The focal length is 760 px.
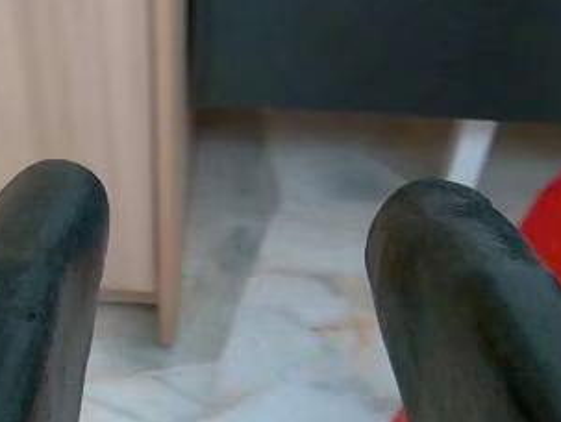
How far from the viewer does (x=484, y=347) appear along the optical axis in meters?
0.075

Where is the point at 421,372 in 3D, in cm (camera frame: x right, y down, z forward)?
(1.7, 2.0, 9.5)

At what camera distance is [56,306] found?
7.0 centimetres

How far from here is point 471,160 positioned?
40.55 inches

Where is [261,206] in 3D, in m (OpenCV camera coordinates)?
(-0.028, -0.007, 1.068)

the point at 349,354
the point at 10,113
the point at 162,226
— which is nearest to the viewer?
the point at 10,113

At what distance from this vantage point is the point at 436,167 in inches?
46.24

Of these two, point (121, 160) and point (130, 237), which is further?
point (130, 237)

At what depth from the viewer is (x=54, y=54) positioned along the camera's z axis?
0.597 meters

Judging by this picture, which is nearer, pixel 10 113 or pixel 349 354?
pixel 10 113

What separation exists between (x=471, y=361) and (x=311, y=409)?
2.552 feet

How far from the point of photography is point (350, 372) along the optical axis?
87.1 centimetres

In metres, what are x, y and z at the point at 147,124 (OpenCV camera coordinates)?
(-0.117, -0.075, 0.650)

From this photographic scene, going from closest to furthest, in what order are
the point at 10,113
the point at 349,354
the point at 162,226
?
the point at 10,113 → the point at 162,226 → the point at 349,354

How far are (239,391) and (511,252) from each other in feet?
2.554

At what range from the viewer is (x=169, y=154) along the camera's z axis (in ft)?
2.222

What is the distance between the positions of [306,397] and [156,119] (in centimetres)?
36.7

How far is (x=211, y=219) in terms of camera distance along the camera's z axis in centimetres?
103.7

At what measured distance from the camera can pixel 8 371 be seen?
0.197ft

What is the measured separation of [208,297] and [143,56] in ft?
1.321

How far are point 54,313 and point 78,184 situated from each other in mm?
32
